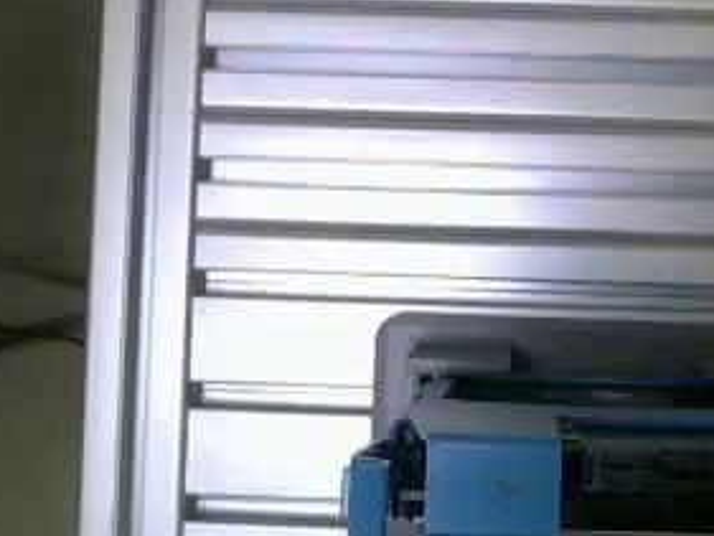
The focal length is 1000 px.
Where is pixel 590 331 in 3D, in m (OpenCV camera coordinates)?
(0.079, 0.022, 0.335)

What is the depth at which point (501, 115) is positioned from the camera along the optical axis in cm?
34.4

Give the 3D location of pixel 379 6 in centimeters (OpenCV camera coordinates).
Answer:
(0.8, -9.3, 35.3)

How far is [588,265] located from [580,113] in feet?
0.174

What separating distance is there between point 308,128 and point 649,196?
0.122 meters

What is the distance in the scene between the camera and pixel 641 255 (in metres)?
0.336

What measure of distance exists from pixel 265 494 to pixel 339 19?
6.64 inches

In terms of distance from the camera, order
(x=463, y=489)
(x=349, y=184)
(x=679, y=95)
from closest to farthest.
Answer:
(x=463, y=489)
(x=679, y=95)
(x=349, y=184)

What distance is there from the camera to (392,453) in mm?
201

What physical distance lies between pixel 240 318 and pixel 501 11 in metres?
0.142

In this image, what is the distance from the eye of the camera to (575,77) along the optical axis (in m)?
0.338

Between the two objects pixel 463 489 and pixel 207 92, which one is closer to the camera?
pixel 463 489

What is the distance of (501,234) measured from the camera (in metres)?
0.345

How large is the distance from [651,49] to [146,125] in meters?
0.183

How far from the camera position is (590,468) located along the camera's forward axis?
19.1 centimetres

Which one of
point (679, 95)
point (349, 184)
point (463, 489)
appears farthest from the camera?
point (349, 184)

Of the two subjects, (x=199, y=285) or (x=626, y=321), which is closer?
(x=626, y=321)

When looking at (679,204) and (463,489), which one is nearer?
(463,489)

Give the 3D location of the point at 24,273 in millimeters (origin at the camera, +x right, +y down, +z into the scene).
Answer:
(-390, 3, 1260)

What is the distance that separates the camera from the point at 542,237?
342mm

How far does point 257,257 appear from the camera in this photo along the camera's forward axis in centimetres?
36.2

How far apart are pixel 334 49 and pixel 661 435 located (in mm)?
202

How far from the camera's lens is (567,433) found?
20.4cm
